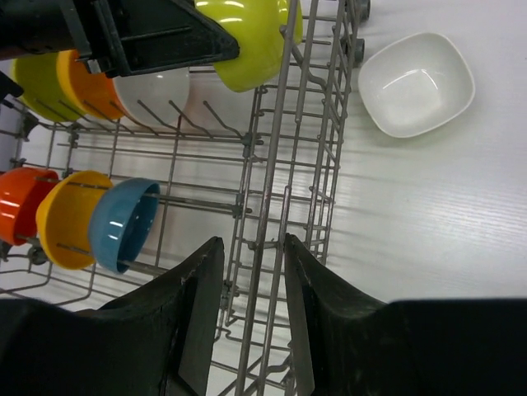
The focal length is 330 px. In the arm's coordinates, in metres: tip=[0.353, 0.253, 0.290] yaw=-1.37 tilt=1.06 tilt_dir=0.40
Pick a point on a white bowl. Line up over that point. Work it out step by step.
White bowl: pixel (416, 84)
Spot straight below the gripper: (336, 246)
Error right in the image: about 0.101 m
Error up in the image: about 0.180 m
Image right, in the arm's axes = (cos(yaw), sin(yaw)) = (cos(-1.37), sin(-1.37)) = (0.199, -0.980)
Image up, in the arm's axes = (-sin(yaw), cos(yaw)) = (0.980, 0.199)
Move = error right * image right + error up * image up = 0.101 * (0.199, -0.980) + 0.180 * (0.980, 0.199) = (0.196, -0.063) m
Target = tip + move = (0.353, 0.253) + (0.196, -0.063) = (0.549, 0.190) m
Distance to move = sqrt(0.196^2 + (-0.063)^2) = 0.206 m
Lined up to begin with (within 0.02 m)? 0.206 >= 0.02, so no
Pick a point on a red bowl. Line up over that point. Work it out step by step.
Red bowl: pixel (22, 193)
Spot straight below the gripper: (336, 246)
Error right in the image: about -0.366 m
Error up in the image: about 0.070 m
Image right, in the arm's axes = (cos(yaw), sin(yaw)) = (cos(-1.37), sin(-1.37)) = (0.199, -0.980)
Image up, in the arm's axes = (-sin(yaw), cos(yaw)) = (0.980, 0.199)
Move = error right * image right + error up * image up = -0.366 * (0.199, -0.980) + 0.070 * (0.980, 0.199) = (-0.004, 0.373) m
Target = tip + move = (0.353, 0.253) + (-0.004, 0.373) = (0.349, 0.626) m
Distance to move = sqrt((-0.004)^2 + 0.373^2) = 0.373 m
Lined up to begin with (within 0.02 m)? 0.373 >= 0.02, so no
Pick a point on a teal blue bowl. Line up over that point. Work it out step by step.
Teal blue bowl: pixel (123, 216)
Spot straight below the gripper: (336, 246)
Error right in the image: about -0.192 m
Error up in the image: about 0.032 m
Image right, in the arm's axes = (cos(yaw), sin(yaw)) = (cos(-1.37), sin(-1.37)) = (0.199, -0.980)
Image up, in the arm's axes = (-sin(yaw), cos(yaw)) = (0.980, 0.199)
Move = error right * image right + error up * image up = -0.192 * (0.199, -0.980) + 0.032 * (0.980, 0.199) = (-0.007, 0.195) m
Target = tip + move = (0.353, 0.253) + (-0.007, 0.195) = (0.346, 0.448) m
Distance to move = sqrt((-0.007)^2 + 0.195^2) = 0.195 m
Lined up to begin with (within 0.02 m)? 0.195 >= 0.02, so no
